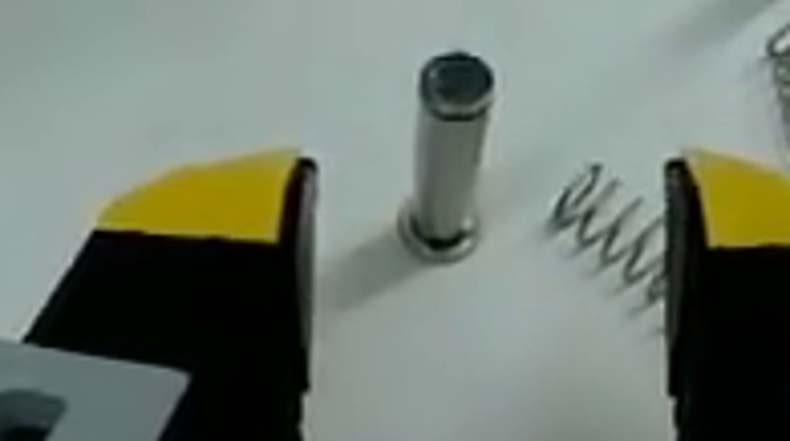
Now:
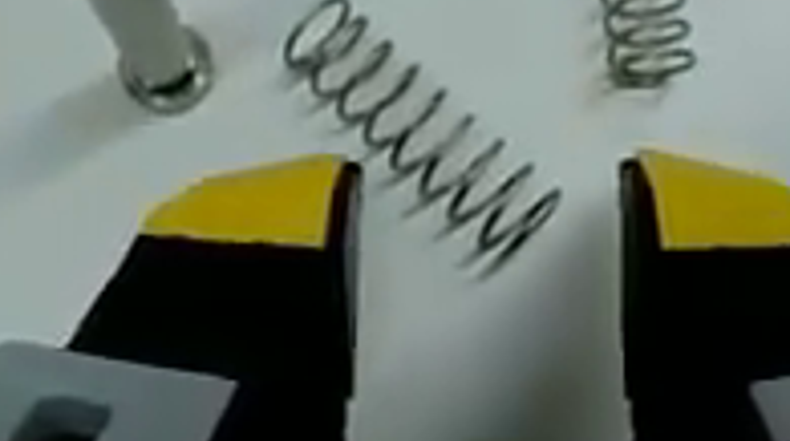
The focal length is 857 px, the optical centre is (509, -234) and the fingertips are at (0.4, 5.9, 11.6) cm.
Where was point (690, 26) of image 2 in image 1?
out of view
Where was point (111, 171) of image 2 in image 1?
[385, 311]
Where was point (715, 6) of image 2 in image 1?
out of view
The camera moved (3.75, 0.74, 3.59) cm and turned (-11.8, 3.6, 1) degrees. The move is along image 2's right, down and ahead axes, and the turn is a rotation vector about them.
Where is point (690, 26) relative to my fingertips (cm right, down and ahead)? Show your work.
Match in image 1: out of view, so can't triangulate
Depth by eye ≈ 15.7 cm
Right of the camera ≈ 3.5 cm
Down from the camera ≈ 5.0 cm
From the fingertips = (right, down, depth) - fingertips = (3.5, 5.0, 15.7) - (0.4, 5.9, 11.6) = (3.1, -0.9, 4.1) cm
Between the fingers? no
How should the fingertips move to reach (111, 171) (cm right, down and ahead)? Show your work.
Match in image 1: (385, 311)
Lens distortion: too large to triangulate
Depth by eye ≈ 12.2 cm
Right of the camera ≈ -6.7 cm
Down from the camera ≈ 6.9 cm
From the fingertips = (right, down, depth) - fingertips = (-6.7, 6.9, 12.2) - (0.4, 5.9, 11.6) = (-7.1, 1.0, 0.6) cm
Between the fingers? no
